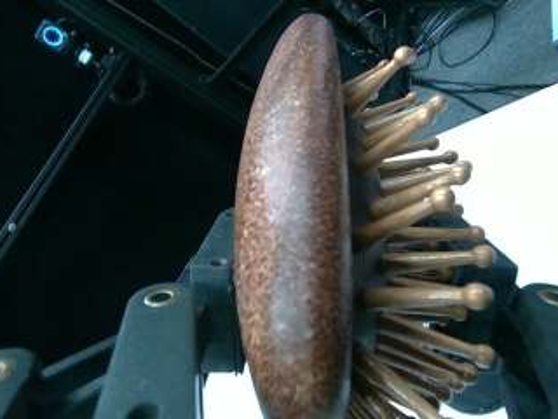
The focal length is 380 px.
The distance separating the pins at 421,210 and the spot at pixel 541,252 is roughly 0.26 m.
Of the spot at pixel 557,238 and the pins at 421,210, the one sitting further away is the spot at pixel 557,238.
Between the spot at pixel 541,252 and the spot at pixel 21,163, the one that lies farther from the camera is the spot at pixel 21,163.
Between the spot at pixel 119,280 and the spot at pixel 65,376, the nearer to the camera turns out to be the spot at pixel 65,376.
